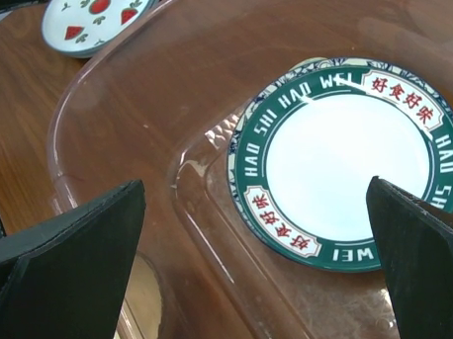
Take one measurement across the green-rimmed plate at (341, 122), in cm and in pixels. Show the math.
Physical size ≈ 21.0 cm
Edge pixels: (253, 230), (435, 90)
Apparent size = sqrt((435 - 253)^2 + (230 - 90)^2) = 230 px
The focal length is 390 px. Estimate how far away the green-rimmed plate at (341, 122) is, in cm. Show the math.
Distance = focal length * physical size / apparent size = 390 * 21.0 / 230 = 35.6 cm
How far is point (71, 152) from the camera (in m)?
0.327
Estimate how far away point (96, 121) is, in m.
0.359
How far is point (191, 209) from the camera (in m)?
0.434
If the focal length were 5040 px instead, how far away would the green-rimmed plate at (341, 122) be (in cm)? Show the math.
Distance = focal length * physical size / apparent size = 5040 * 21.0 / 230 = 460.2 cm
